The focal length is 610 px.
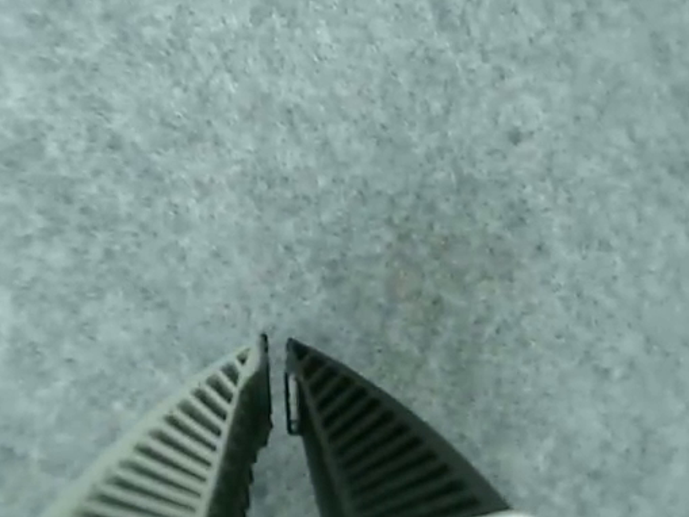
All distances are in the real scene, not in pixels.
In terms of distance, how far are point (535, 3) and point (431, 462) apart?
0.452 feet

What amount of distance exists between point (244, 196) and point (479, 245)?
6.3cm

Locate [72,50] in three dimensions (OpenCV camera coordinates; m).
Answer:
(-0.057, -0.044, 0.131)

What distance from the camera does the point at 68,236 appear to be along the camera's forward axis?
126 millimetres

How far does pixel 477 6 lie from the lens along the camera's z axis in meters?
0.168

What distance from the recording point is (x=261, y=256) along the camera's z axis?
0.140 m

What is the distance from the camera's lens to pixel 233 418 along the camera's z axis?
101 millimetres

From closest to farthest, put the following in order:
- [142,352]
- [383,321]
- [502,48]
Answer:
[142,352], [383,321], [502,48]

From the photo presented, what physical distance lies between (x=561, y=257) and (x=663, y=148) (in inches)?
2.03

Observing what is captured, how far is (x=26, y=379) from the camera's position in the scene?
0.121 meters

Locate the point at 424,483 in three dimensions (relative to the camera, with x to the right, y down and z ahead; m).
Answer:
(0.011, 0.032, 0.087)

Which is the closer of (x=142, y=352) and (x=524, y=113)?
(x=142, y=352)

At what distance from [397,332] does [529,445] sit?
0.049 meters

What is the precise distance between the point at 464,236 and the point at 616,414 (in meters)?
0.068

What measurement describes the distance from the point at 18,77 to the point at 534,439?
14.8 cm

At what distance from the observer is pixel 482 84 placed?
0.166 metres

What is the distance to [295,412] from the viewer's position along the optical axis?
0.115 m

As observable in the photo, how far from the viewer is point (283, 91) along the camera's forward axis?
14.6cm

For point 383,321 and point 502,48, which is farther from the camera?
point 502,48

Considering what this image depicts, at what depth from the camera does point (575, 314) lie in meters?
0.169

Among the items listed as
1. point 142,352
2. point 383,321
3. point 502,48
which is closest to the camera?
point 142,352

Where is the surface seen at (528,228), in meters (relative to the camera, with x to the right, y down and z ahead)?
(0.050, -0.008, 0.167)
